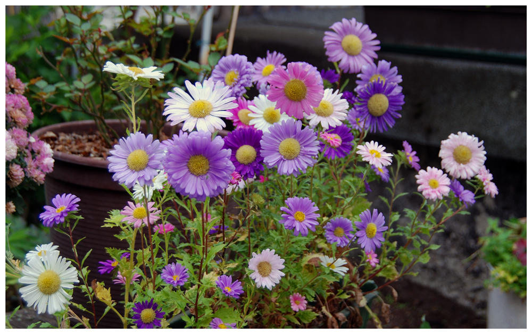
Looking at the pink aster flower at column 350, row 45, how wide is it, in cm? 6.5 cm
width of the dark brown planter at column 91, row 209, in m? 0.309 m
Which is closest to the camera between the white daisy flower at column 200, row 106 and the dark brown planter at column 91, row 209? The white daisy flower
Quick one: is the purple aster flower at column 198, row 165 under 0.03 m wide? No
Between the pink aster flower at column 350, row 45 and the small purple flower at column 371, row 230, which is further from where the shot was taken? The pink aster flower
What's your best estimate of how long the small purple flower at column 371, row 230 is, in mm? 49 mm
